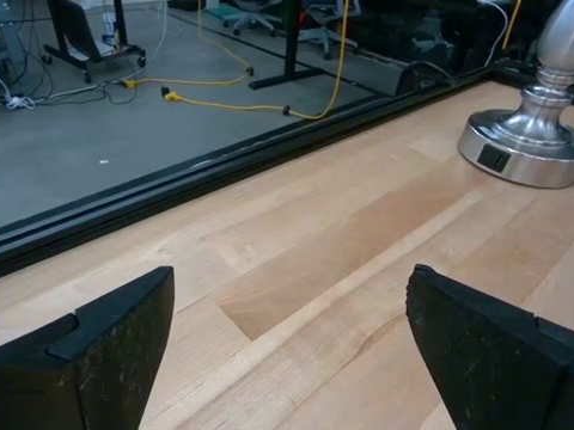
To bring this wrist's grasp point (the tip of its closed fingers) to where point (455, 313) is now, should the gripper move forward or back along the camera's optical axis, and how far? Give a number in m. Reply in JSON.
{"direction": "back", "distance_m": 0.024}

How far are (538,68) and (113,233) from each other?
0.45 meters

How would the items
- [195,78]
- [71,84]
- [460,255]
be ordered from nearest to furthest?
[460,255] < [71,84] < [195,78]

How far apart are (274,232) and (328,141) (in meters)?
0.18

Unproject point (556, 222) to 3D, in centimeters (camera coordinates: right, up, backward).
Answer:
(25.0, -0.7, -37.8)

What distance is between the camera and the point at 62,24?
2.51 meters

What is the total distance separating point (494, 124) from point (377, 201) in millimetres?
190

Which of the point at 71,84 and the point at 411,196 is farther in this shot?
the point at 71,84

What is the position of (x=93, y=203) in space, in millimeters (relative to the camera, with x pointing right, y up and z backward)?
(-159, 9, -307)

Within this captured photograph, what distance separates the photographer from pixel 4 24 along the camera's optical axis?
209.4cm

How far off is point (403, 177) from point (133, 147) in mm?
1841

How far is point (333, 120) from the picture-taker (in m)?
0.47

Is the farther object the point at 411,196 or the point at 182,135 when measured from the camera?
the point at 182,135

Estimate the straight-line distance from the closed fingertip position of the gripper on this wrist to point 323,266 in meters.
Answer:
0.20

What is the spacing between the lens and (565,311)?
0.954 feet

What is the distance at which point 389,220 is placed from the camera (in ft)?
1.17

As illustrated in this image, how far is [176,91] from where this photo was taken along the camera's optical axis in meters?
2.59

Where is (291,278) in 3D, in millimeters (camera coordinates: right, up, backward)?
(2, -48, -288)

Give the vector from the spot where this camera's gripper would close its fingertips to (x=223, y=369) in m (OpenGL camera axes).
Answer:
(-0.040, -0.072, -0.117)

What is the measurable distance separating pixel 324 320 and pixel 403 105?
1.253ft

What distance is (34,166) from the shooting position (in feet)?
5.73

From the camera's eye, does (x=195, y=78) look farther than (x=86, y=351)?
Yes

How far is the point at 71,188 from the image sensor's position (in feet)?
5.44

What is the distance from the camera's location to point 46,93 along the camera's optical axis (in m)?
2.36

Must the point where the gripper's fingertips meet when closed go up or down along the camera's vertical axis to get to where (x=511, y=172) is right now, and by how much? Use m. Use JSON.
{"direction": "up", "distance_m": 0.064}

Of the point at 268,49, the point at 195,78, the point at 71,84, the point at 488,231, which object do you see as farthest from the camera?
the point at 268,49
